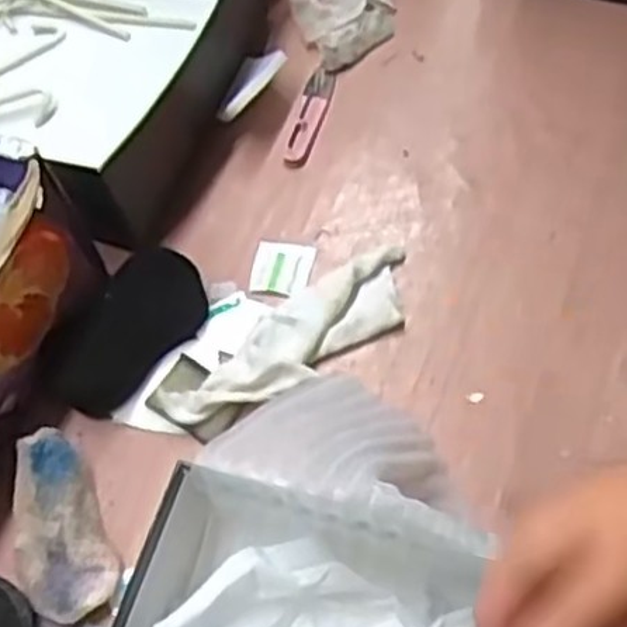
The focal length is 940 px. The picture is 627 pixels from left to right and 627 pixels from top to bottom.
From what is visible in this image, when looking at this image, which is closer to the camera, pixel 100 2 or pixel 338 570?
pixel 338 570

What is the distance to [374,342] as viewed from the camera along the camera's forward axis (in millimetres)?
673

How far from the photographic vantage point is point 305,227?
2.373ft

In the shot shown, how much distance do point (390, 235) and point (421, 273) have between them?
41mm

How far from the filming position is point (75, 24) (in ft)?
2.728

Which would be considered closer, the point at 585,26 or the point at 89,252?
the point at 89,252

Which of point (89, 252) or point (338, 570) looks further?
point (89, 252)

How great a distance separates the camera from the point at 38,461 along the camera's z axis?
0.619m

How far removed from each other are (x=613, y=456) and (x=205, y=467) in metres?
0.266

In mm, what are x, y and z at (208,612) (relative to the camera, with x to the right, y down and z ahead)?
(-59, 170, 533)

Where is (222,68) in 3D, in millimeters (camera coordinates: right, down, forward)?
(-73, -200, 777)

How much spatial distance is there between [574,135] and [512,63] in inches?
3.50

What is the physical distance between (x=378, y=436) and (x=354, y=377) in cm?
7.9

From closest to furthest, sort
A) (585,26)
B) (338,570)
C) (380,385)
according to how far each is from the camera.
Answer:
(338,570) < (380,385) < (585,26)

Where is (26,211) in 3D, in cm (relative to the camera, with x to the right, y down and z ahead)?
(-17.4, -6.2, 58.6)

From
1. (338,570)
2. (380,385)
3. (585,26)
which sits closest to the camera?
(338,570)

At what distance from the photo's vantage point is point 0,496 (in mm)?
644

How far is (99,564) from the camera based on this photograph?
605 mm

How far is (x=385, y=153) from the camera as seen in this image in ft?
2.435

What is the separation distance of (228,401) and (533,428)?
0.681 feet

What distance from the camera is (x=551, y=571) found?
0.341m

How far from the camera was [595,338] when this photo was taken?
641 millimetres

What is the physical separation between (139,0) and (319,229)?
0.283 meters
